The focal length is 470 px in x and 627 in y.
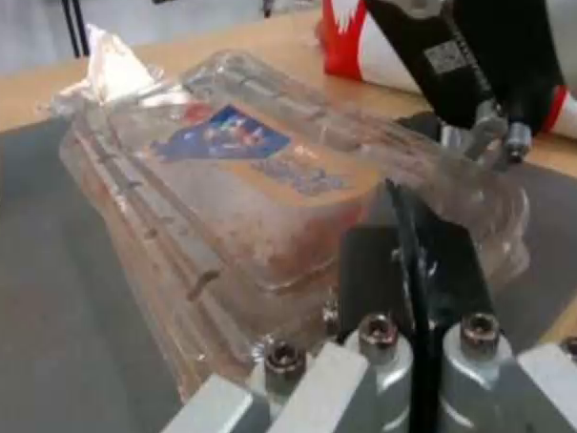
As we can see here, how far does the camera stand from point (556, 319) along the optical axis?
14.3cm

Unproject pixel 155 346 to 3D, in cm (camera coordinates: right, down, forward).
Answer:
(-4.5, 3.4, 17.0)

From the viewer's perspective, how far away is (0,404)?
0.517 ft

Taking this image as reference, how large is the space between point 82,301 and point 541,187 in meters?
0.21

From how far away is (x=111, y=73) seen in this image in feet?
1.15

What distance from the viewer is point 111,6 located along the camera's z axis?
2.73m

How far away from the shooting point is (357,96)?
15.08 inches

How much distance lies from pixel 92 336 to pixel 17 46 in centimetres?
272.8

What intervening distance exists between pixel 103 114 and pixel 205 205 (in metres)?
0.14

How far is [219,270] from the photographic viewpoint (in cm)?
20.4

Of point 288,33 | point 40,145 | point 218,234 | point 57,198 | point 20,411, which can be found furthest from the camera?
point 288,33

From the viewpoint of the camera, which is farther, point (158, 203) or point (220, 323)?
point (158, 203)

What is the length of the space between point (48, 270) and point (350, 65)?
0.27 metres

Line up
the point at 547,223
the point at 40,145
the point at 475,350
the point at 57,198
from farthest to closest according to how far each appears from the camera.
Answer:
the point at 40,145
the point at 57,198
the point at 547,223
the point at 475,350

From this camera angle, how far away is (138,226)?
23.6 cm

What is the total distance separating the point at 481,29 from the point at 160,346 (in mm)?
131

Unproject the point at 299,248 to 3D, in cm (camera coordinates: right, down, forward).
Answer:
(0.6, 1.1, 21.0)

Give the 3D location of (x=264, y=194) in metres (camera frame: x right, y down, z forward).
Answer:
(-0.012, -0.009, 0.252)

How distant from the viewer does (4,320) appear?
19.3 centimetres

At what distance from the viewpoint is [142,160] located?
293 mm

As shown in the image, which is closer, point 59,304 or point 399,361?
point 399,361

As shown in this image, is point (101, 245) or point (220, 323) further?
point (101, 245)

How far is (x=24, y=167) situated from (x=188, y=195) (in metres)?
0.14
